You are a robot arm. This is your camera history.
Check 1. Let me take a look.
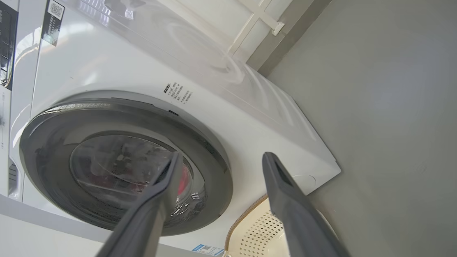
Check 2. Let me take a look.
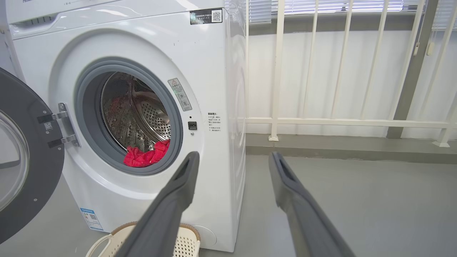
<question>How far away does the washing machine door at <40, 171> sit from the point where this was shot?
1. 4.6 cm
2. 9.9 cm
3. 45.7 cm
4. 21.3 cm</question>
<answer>3.</answer>
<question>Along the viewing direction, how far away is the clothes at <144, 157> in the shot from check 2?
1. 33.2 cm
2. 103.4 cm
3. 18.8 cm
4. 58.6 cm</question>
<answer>4.</answer>
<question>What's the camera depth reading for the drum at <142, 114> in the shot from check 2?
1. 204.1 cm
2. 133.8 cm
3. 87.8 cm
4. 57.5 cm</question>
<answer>3.</answer>
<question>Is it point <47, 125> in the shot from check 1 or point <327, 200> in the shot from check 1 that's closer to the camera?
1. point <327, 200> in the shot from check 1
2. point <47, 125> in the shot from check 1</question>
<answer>2.</answer>
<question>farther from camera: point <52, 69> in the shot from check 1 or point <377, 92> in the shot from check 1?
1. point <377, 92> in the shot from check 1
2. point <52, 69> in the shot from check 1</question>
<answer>1.</answer>
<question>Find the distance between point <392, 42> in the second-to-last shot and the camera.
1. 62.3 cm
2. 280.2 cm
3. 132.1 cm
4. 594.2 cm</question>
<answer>1.</answer>
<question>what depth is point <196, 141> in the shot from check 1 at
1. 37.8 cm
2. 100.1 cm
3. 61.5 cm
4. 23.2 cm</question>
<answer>1.</answer>
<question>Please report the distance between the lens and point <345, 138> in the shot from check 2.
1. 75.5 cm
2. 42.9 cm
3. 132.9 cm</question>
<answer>3.</answer>
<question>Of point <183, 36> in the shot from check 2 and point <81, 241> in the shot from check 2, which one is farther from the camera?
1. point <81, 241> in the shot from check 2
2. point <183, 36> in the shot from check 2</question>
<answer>1.</answer>
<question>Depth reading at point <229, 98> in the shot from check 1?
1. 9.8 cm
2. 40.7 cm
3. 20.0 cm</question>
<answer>2.</answer>
